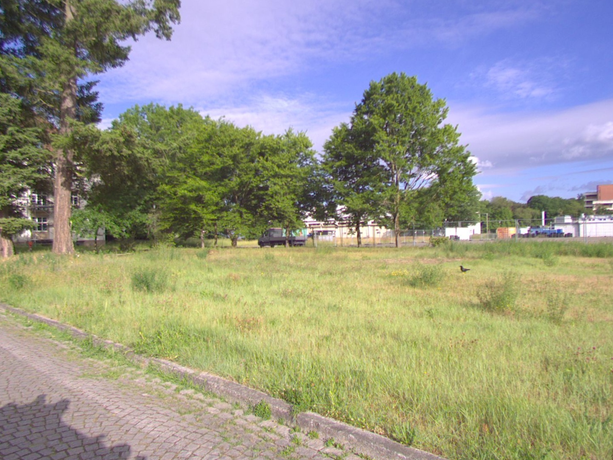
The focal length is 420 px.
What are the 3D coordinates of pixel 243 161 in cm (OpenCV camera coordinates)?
(-516, -547, 3443)

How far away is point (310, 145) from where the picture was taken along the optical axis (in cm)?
3516

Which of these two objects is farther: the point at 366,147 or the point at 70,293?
the point at 366,147

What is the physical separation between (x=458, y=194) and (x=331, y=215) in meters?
9.71

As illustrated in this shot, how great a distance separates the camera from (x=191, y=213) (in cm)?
3450

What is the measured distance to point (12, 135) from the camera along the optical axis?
20590 mm

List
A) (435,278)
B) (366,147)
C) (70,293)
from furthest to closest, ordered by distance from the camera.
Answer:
(366,147), (435,278), (70,293)

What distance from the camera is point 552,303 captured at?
28.0ft

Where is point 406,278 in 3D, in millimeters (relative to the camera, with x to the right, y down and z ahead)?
(2961, 1406, 12749)

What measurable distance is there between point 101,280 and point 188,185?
21450mm

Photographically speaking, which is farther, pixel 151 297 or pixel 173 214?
pixel 173 214

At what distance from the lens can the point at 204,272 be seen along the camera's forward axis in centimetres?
1376

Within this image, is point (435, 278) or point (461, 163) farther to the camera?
point (461, 163)

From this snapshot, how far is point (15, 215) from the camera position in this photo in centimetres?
2455

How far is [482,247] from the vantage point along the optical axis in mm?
23345

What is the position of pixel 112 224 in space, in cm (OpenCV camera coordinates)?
(-1095, -31, 2344)

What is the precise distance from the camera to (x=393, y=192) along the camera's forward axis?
29.0 m

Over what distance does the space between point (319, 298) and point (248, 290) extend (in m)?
1.95

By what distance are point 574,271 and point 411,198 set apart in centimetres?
1205

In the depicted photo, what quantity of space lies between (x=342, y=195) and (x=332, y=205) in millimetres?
2273

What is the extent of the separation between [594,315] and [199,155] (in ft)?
105

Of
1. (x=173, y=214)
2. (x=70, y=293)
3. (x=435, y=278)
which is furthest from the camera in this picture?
(x=173, y=214)

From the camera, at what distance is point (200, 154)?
35827mm
